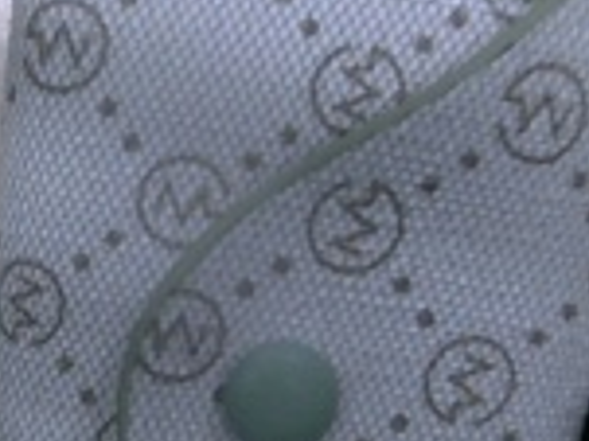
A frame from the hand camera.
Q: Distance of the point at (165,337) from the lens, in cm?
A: 7.3 cm.
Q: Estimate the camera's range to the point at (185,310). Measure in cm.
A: 7.3 cm.
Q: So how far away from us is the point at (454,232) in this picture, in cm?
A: 7.7 cm.
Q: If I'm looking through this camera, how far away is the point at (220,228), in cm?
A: 7.3 cm.
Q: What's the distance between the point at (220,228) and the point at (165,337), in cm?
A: 1.1 cm.
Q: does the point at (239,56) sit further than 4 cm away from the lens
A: Yes.
